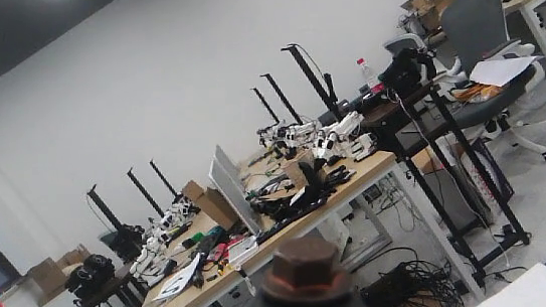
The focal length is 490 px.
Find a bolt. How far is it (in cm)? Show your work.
Location: (304, 262)
Edge pixels: (275, 258), (333, 267)
Apparent size = √((333 - 275)² + (267 - 258)²) = 59 px
Physical size ≈ 1.3 cm
Distance = focal length · physical size / apparent size = 490 · 1.3 / 59 = 10.8 cm
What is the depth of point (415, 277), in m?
2.087
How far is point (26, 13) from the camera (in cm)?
411.7
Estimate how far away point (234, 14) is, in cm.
429.5
